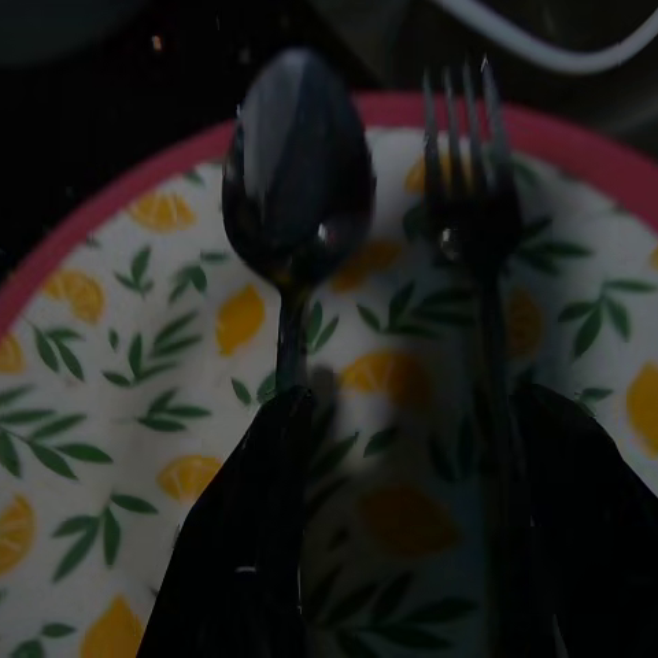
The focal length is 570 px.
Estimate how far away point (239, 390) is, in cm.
14.6
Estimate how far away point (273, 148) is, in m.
0.16
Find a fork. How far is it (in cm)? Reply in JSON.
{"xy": [474, 220], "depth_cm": 15.5}
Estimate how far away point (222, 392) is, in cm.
14.6
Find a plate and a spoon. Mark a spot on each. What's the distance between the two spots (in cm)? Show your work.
Plate: pixel (103, 387), depth ≈ 14.8 cm
Spoon: pixel (298, 170), depth ≈ 15.4 cm
Difference in the image plane ≈ 7.8 cm
Depth difference = 15.4 - 14.8 = 0.6 cm
Distance = sqrt(difference in the image plane^2 + depth difference^2) = sqrt(7.8^2 + 0.6^2) = 7.8 cm
